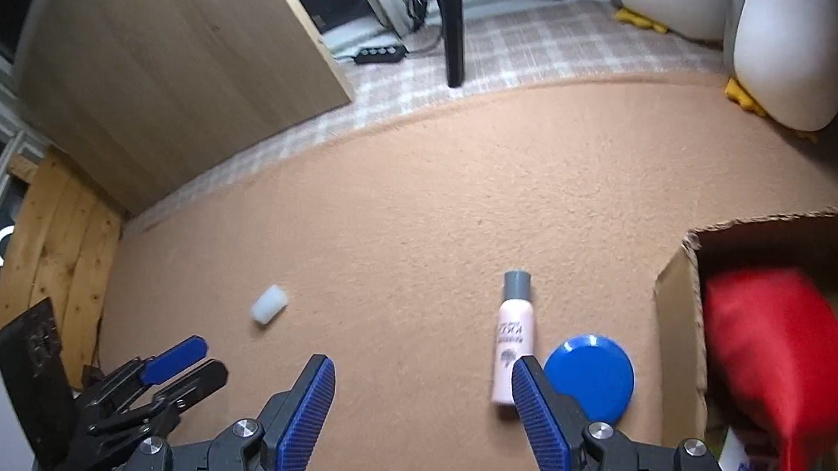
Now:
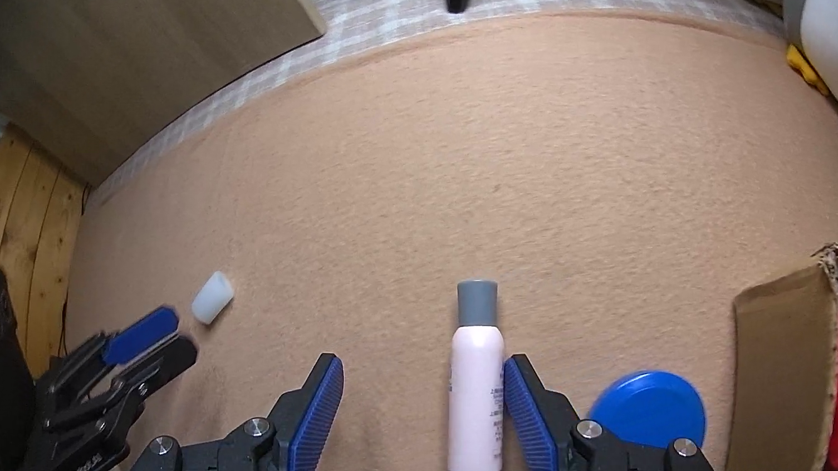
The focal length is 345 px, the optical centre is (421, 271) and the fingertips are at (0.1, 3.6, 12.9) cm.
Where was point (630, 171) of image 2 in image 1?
[573, 204]
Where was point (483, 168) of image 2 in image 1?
[472, 208]
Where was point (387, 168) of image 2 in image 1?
[406, 210]
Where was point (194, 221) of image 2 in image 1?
[248, 247]
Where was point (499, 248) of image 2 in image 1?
[481, 261]
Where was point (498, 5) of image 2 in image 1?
[487, 80]
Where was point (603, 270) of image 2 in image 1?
[551, 272]
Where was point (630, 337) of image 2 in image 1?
[572, 316]
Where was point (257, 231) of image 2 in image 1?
[306, 254]
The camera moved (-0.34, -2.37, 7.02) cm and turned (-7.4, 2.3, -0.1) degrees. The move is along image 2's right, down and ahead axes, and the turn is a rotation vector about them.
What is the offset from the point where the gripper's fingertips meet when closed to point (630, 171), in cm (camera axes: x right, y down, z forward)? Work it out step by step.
Match in image 1: (573, 204)
Lens distortion: too large to triangulate
Depth by eye ≈ 12.6 cm
Right of the camera ≈ 9.1 cm
Down from the camera ≈ -4.4 cm
From the fingertips = (right, down, depth) − fingertips = (9.1, -4.4, 12.6) − (0.1, 3.6, 12.9) = (9.0, -8.0, -0.3) cm
If I closed now, would that point be between the fingertips? no
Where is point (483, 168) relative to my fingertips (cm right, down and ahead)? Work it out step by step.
Match in image 1: (472, 208)
Lens distortion: small
Corrected for the turn = (472, 208) rotated by (7.4, -2.3, 0.1) degrees = (459, 161)
Parallax in x = 459 − 483 = -24 px
Pixels from centre = 459 − 421 = 38 px
Depth = (focal length × move right − pixels from centre × move ahead) ÷ parallax = (345 × (-0.34) − 38 × 7.02) ÷ (-24) = (-117.3 − 266.76) ÷ (-24) = -384.06 ÷ (-24) = 16.0 cm
Right of the camera ≈ 3.0 cm
Down from the camera ≈ -5.0 cm
From the fingertips = (right, down, depth) − fingertips = (3.0, -5.0, 16.0) − (0.1, 3.6, 12.9) = (2.9, -8.6, 3.1) cm
If I closed now, would that point be between the fingertips? no
